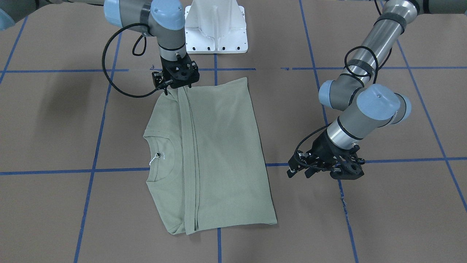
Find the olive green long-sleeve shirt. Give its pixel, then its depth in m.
(207, 166), 0.825 m
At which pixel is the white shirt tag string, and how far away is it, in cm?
(155, 156), 83.5 cm
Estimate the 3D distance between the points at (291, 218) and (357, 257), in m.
0.212
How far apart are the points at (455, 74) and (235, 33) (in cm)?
93.4
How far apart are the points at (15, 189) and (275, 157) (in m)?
0.821
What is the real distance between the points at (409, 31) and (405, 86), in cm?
31.2
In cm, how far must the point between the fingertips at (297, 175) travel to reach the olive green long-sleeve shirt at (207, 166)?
28.7
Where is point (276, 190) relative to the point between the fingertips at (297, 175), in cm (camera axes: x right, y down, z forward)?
-5.2, 6.0, 6.5
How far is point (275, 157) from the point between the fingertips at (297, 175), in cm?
12.8
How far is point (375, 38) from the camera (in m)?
0.699
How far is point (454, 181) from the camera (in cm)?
84.8
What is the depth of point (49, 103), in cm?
90.8
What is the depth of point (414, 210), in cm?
80.6
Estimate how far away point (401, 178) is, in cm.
84.8
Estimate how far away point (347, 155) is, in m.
0.596
